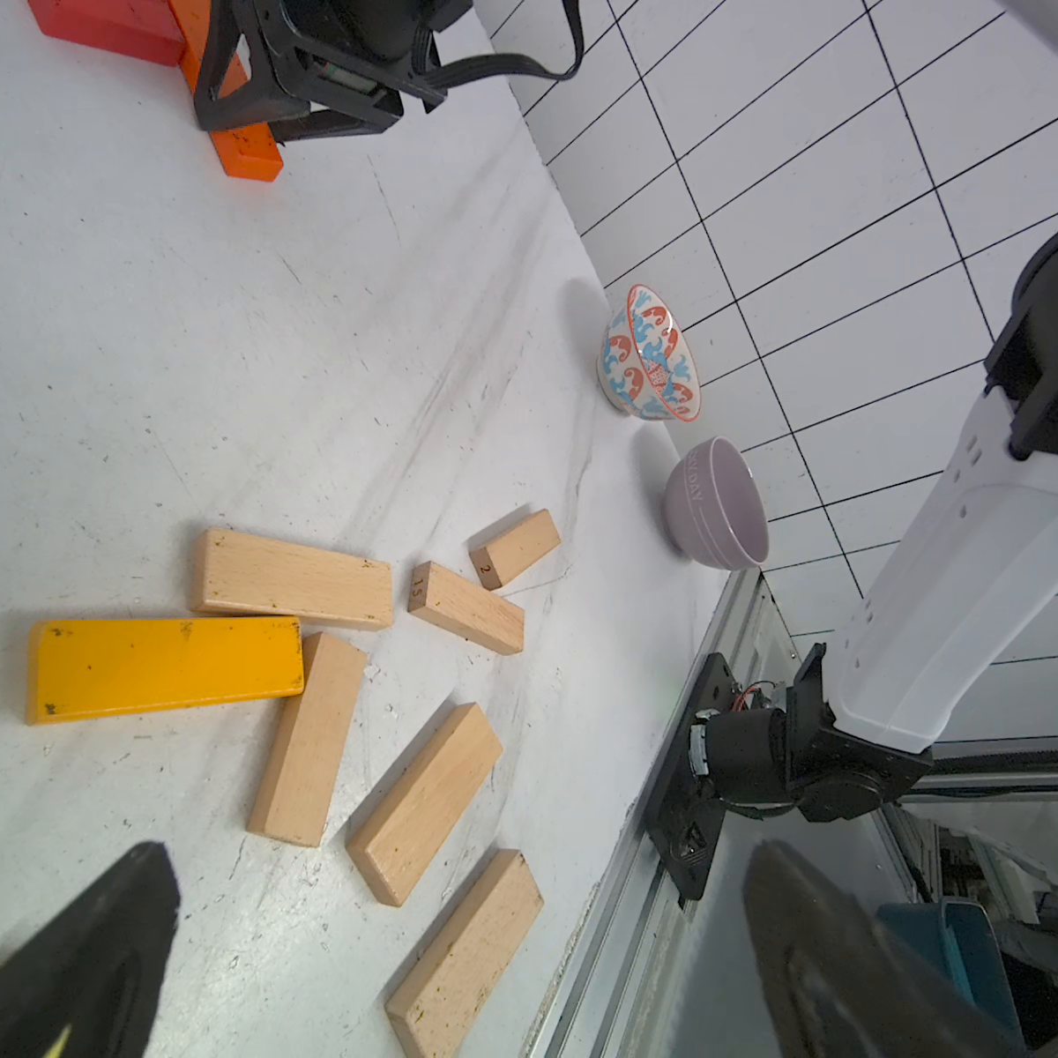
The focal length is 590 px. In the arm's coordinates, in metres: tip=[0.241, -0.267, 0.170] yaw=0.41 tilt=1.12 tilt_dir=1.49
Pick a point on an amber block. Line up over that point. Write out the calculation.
Amber block: pixel (164, 668)
Where the gripper would land: (121, 854)
Error right in the picture ≈ -0.003 m
Error up in the picture ≈ 0.054 m
Picture right, in the arm's axes = (cos(yaw), sin(yaw)) = (cos(0.41), sin(0.41)) = (0.917, 0.399)
Picture up, in the arm's axes = (-sin(yaw), cos(yaw)) = (-0.399, 0.917)
Move = error right × picture right + error up × picture up = -0.003 × (0.917, 0.399) + 0.054 × (-0.399, 0.917) = (-0.024, 0.048) m
Goal = tip + move = (0.241, -0.267) + (-0.024, 0.048) = (0.217, -0.219) m
Length of the move = √((-0.024)² + 0.048²) = 0.054 m
Lined up already (within 0.02 m)? 0.054 ≥ 0.02, so no
